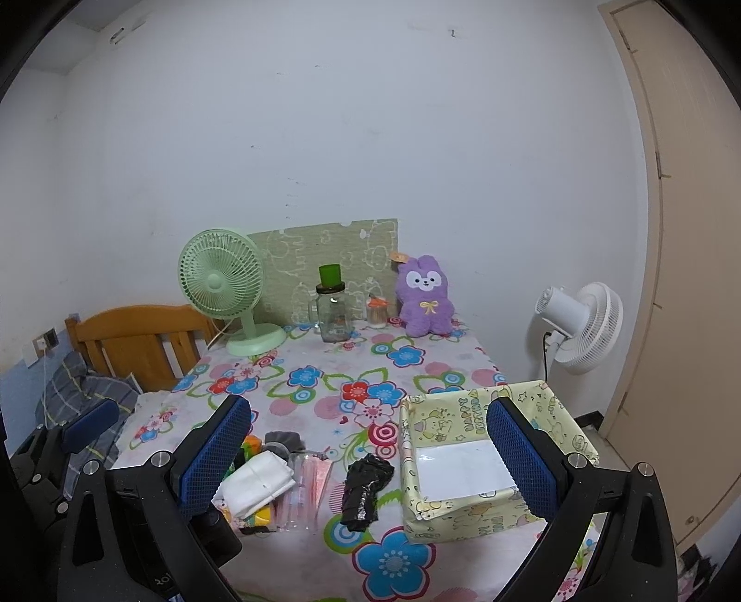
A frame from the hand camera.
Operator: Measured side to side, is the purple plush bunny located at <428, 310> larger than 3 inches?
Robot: yep
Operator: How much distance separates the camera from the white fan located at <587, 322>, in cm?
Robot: 63.8 centimetres
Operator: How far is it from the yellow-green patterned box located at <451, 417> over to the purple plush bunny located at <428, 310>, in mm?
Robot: 386 millimetres
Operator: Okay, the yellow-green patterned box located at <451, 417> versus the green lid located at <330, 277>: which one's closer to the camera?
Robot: the yellow-green patterned box
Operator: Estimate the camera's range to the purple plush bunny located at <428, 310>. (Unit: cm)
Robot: 69.3 centimetres
